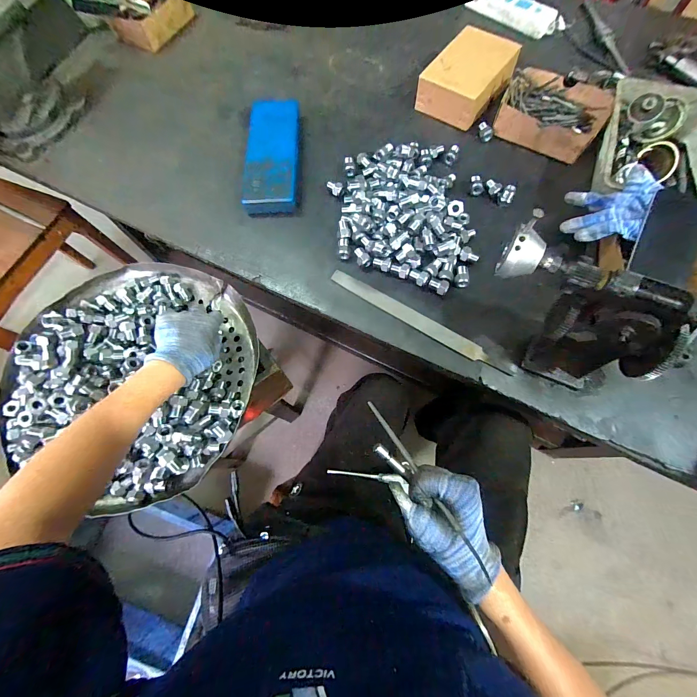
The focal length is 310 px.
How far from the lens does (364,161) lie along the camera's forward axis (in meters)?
0.557

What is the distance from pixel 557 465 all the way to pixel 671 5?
5.624 ft

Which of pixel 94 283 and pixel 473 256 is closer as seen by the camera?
pixel 473 256

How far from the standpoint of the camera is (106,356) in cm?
45.3

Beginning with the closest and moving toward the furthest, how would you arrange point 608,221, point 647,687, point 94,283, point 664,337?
point 664,337, point 608,221, point 94,283, point 647,687

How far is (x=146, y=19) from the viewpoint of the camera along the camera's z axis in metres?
0.668

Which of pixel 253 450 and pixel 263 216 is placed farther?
pixel 253 450

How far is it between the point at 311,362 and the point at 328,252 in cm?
60.2

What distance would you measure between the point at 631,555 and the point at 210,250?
1.346 m

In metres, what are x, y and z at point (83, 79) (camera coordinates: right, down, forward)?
(-0.550, -0.559, 0.646)

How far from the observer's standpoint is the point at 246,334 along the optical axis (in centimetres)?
52.4

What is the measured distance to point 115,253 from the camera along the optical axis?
0.898 meters

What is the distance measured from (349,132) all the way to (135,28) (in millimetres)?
539

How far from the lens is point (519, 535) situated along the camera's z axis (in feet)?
1.511

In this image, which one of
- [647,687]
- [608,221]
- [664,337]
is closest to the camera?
[664,337]

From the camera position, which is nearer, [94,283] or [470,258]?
[470,258]

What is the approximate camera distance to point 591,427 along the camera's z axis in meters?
0.421

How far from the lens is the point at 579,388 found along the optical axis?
42.9cm

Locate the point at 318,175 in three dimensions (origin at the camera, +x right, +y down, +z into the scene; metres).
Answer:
(-0.055, -0.315, 0.563)

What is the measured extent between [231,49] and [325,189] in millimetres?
486

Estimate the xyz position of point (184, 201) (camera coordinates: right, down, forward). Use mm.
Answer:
(-305, -273, 578)

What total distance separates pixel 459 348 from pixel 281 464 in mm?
741

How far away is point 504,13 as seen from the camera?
0.686 m
